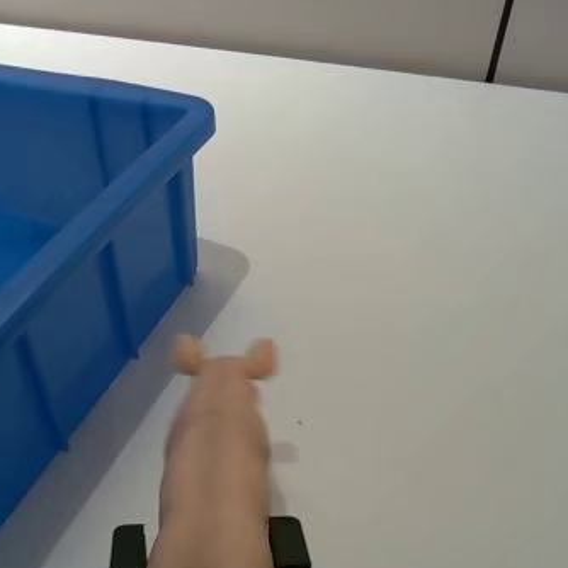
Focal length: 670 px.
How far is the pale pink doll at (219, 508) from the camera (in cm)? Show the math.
Physical span ≈ 2.8 cm
Edge pixels: (160, 508), (271, 508)
Apparent span = 271 − 160 = 111 px
Distance from the camera = focal length × physical span / apparent span = 670 × 2.8 / 111 = 16.9 cm
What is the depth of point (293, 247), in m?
0.300
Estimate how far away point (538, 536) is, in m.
0.197
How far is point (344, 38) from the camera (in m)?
0.423
